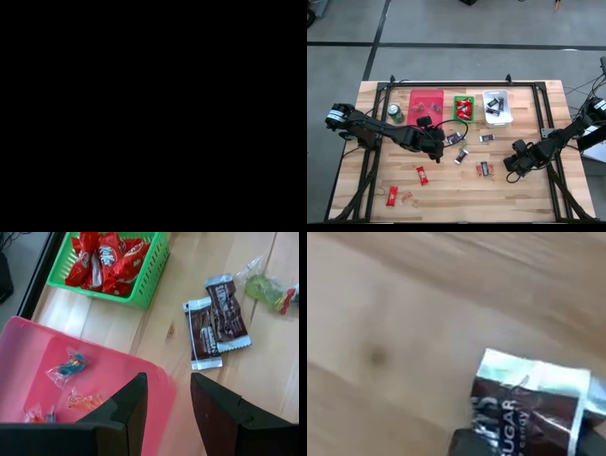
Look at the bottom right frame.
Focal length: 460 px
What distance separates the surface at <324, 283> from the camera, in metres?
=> 0.128 m
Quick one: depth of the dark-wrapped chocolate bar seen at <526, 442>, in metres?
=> 0.096 m
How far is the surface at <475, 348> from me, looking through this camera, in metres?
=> 0.118 m
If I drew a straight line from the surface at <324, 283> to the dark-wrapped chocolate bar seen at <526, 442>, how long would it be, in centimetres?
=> 7.0 cm
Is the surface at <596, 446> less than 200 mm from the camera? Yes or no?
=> yes
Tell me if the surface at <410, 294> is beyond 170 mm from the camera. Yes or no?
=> no
